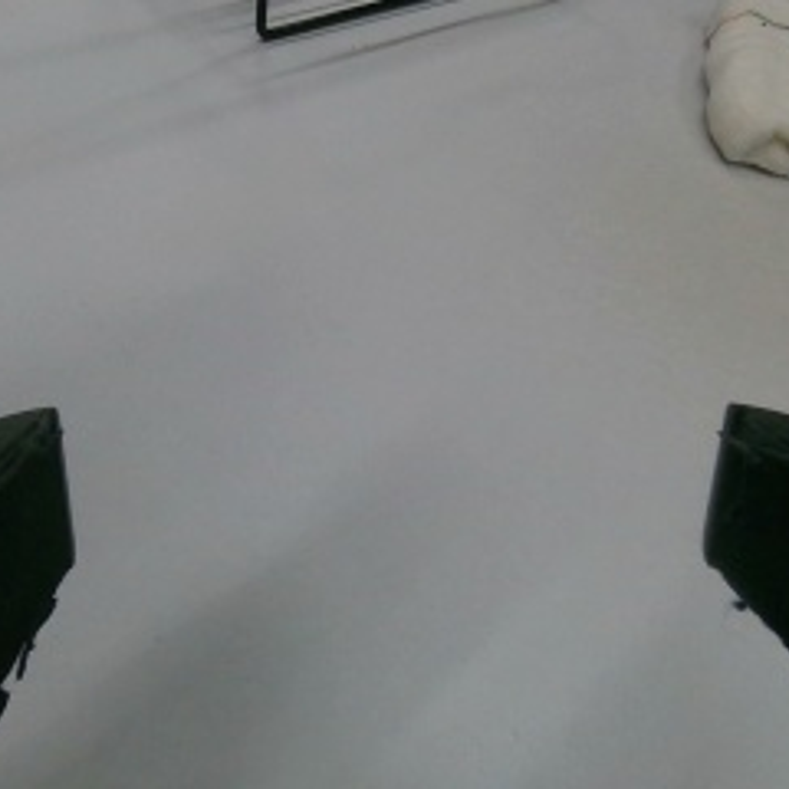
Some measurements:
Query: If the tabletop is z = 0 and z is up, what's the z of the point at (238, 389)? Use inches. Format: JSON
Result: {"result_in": 0.0}
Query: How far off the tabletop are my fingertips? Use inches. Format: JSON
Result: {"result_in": 1.9}
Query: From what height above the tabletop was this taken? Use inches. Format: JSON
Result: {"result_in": 5.5}
